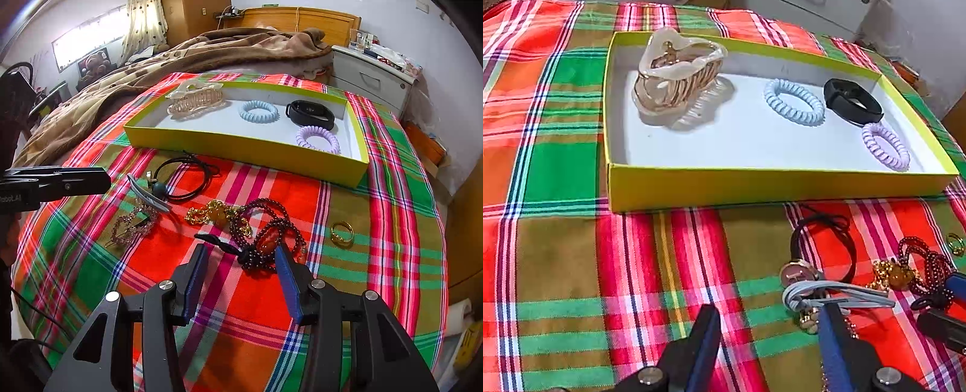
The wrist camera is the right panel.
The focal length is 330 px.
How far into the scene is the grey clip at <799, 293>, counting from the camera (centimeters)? 14.0
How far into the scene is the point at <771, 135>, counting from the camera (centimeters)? 23.9
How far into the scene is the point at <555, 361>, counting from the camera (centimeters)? 11.4
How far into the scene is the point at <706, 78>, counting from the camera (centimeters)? 23.3
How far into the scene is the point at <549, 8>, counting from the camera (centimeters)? 28.7
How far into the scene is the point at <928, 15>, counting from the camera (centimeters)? 102.6
